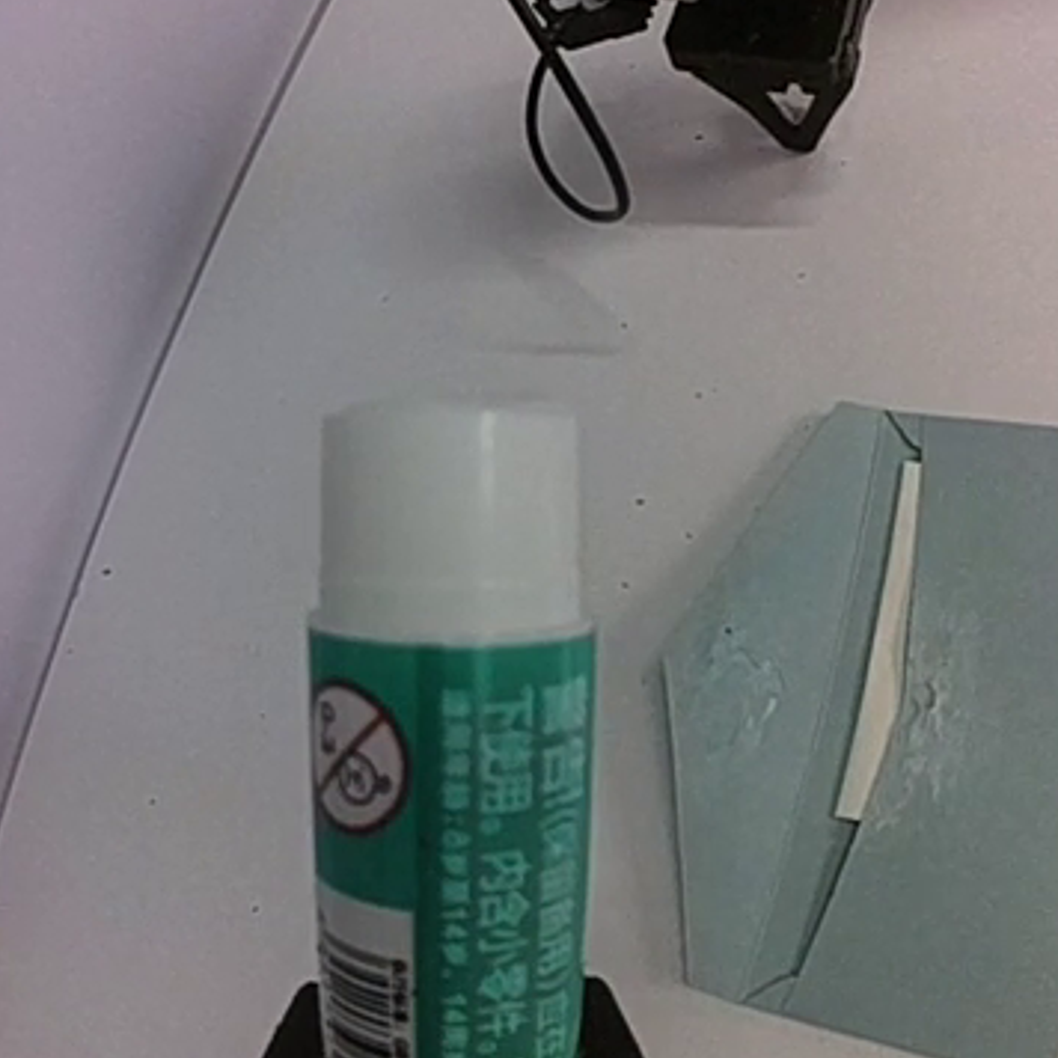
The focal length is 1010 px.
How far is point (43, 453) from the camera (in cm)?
56.9
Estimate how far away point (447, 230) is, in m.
0.517
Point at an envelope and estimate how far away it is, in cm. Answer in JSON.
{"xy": [922, 925], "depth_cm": 28.5}
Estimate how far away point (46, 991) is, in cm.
47.2
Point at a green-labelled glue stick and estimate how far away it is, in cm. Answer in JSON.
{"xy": [456, 649], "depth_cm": 5.7}
